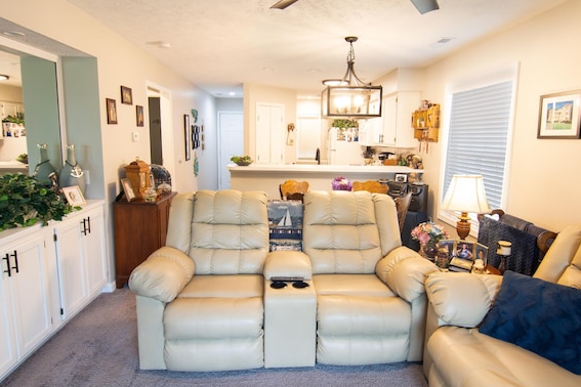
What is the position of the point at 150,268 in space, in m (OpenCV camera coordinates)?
(-0.88, 0.47, 2.19)

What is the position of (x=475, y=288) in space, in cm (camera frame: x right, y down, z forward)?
(110, 56, 202)

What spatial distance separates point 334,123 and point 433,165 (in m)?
3.39

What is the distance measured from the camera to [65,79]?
317 centimetres

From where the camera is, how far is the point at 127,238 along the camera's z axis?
11.4ft

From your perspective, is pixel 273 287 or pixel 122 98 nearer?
pixel 273 287

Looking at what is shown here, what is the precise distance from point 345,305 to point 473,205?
127 cm

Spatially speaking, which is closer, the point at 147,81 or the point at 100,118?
the point at 100,118

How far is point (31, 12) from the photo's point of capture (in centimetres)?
238

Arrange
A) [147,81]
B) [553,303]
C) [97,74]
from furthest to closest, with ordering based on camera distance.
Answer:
[147,81], [97,74], [553,303]

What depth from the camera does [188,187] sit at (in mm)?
6539

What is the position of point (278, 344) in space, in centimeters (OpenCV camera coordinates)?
(-8, 97, 222)

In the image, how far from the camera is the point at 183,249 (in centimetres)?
267

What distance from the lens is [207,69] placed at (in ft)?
17.2

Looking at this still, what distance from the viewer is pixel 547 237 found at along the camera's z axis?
2.34 metres

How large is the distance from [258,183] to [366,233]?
2775mm

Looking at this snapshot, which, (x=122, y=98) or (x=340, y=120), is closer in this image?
(x=122, y=98)

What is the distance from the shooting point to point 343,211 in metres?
2.83

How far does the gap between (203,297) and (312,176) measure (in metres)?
3.26

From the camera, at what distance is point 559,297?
175cm

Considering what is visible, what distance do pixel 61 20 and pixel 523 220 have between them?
3952mm

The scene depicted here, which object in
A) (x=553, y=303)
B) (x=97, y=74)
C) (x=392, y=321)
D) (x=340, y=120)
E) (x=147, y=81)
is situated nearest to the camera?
(x=553, y=303)

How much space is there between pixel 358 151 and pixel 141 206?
206 inches
